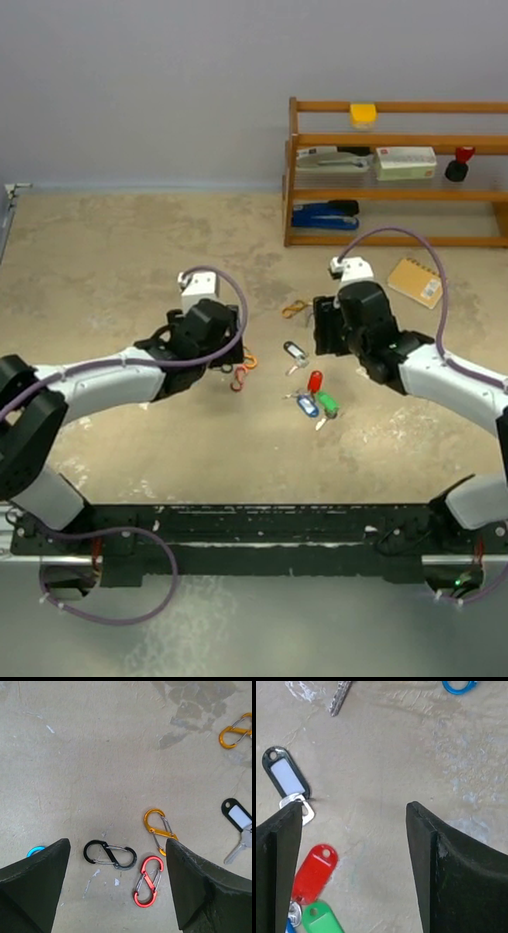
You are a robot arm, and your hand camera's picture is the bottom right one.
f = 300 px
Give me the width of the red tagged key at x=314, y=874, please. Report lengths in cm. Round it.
2

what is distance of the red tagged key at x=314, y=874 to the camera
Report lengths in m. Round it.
0.22

